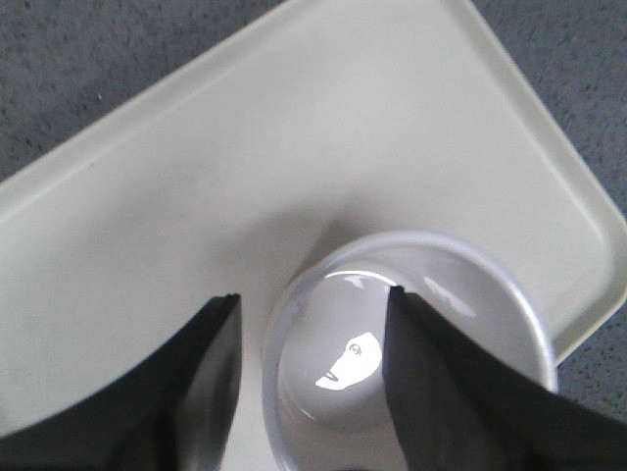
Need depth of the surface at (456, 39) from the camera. 0.260 m.
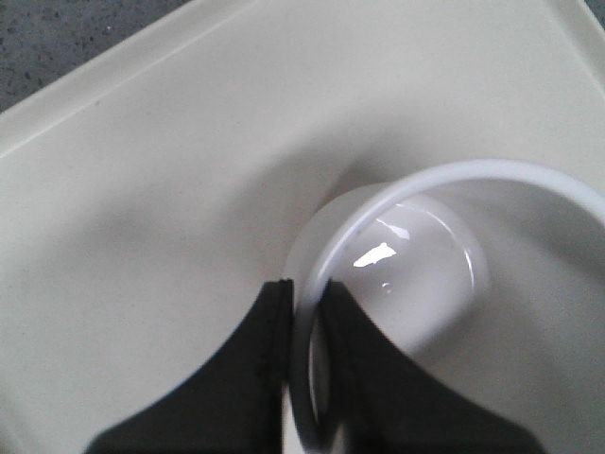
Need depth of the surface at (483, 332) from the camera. 0.177 m.
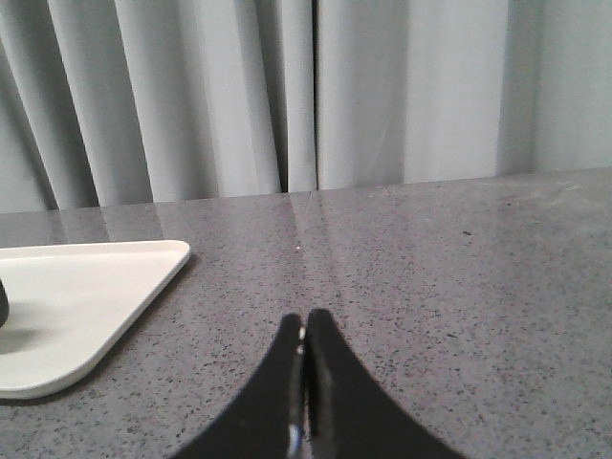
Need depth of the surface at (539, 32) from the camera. 0.601 m.
